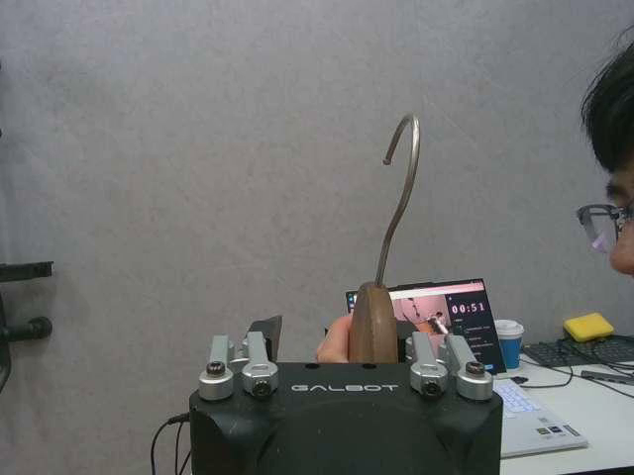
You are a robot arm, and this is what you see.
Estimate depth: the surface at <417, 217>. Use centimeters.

Maybe 111.6 cm.

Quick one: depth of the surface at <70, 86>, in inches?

Close to 41.5 in.

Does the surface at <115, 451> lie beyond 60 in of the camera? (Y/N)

N

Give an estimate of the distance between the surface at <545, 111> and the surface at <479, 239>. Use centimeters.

Around 42.3 cm.

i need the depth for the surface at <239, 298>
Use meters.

1.096 m.

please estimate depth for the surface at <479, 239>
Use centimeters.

Depth: 112.8 cm.

